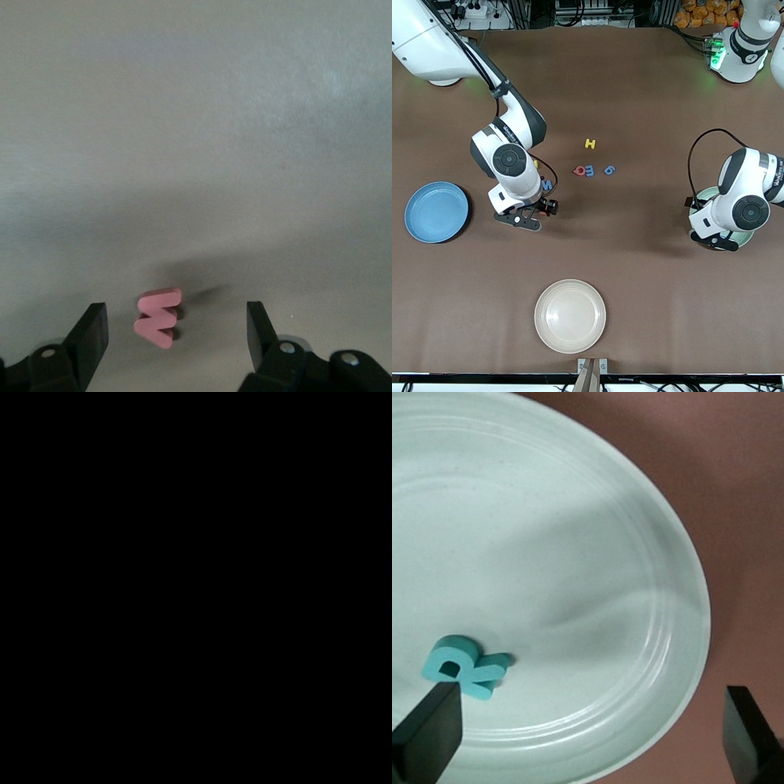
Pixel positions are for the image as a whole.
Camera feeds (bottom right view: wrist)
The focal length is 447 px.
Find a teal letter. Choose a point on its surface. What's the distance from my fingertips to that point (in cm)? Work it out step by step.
Where the fingertips would meet: at (594, 707), depth ≈ 16.4 cm
Teal letter: at (459, 669), depth ≈ 20.5 cm
Ahead = object depth − fingertip depth = 20.5 − 16.4 = 4.1 cm
Right of the fingertips ≈ -6.5 cm
Down from the fingertips ≈ -0.2 cm
Total distance = √(ahead² + right² + down²) = √(4.1² + (-6.5)² + (-0.2)²) = 7.7 cm
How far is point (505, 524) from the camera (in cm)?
17.7
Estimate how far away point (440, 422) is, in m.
0.15
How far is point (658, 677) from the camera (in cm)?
20.1
